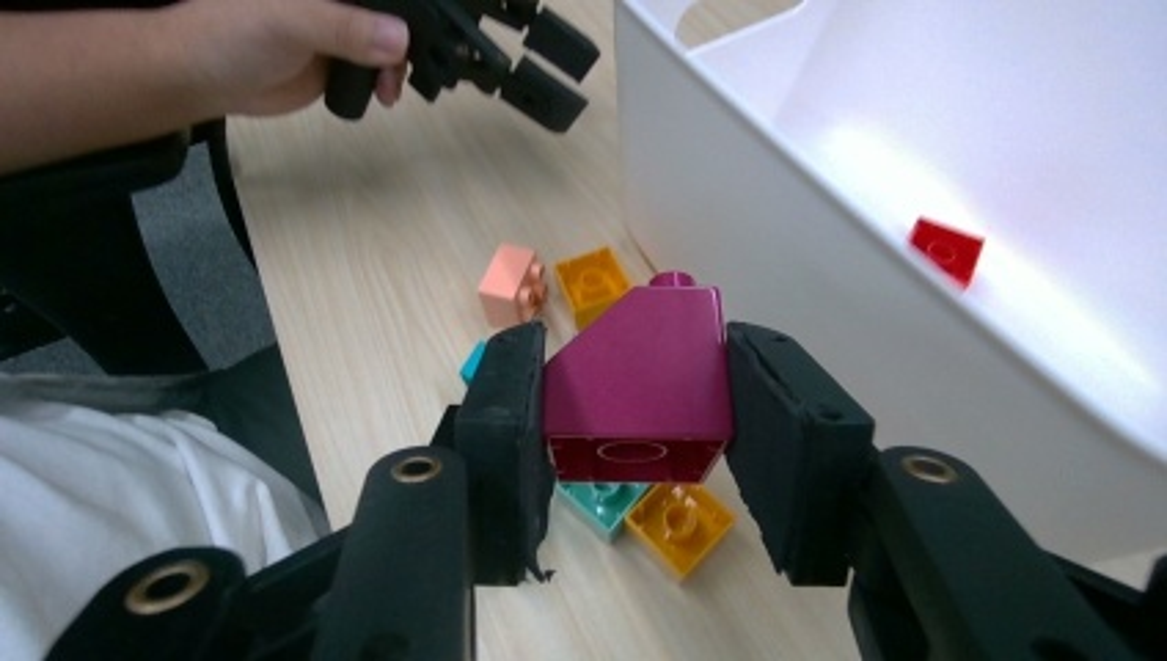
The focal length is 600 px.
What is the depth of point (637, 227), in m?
0.313
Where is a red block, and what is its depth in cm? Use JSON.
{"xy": [950, 246], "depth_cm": 29.3}
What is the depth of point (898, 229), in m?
0.328
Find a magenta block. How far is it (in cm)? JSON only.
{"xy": [637, 411], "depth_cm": 9.7}
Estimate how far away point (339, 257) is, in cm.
35.1
